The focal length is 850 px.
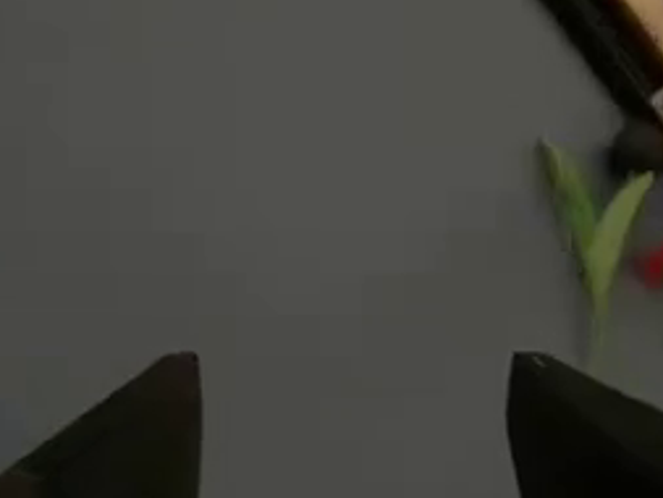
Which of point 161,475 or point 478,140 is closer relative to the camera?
point 161,475

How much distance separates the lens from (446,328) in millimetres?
417

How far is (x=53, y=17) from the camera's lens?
1.196ft

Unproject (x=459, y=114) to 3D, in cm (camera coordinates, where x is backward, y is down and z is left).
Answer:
(-50.3, -7.9, -7.5)

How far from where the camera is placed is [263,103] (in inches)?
16.32

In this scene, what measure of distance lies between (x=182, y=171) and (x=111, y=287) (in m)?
0.069

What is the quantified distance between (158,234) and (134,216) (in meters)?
0.012

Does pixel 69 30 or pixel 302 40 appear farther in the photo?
pixel 302 40

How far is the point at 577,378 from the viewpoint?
9.8 centimetres

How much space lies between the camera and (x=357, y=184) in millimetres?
428

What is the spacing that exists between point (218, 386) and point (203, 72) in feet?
0.512

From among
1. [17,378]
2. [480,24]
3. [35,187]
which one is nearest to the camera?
[17,378]

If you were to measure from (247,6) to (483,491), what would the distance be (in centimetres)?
26.6

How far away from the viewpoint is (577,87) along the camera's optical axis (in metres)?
0.596

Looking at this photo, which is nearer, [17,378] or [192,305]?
[17,378]

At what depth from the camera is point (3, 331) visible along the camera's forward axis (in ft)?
0.952

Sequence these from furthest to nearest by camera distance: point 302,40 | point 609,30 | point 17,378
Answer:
point 609,30, point 302,40, point 17,378

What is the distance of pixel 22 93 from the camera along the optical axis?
33.8 cm

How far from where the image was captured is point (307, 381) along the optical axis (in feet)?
1.167

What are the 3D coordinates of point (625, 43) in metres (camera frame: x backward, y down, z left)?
(-0.641, -0.153, -0.217)

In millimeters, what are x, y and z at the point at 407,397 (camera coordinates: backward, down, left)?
(-384, 66, -34)

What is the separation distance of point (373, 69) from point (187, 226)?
17.2 centimetres
